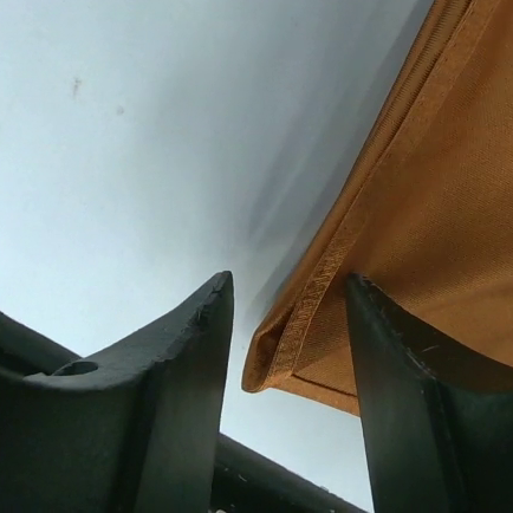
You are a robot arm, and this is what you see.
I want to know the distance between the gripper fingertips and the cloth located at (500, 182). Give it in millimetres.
Roughly 74 millimetres.
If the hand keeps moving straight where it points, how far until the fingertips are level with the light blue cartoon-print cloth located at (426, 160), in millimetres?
I don't see the light blue cartoon-print cloth anywhere in the frame.
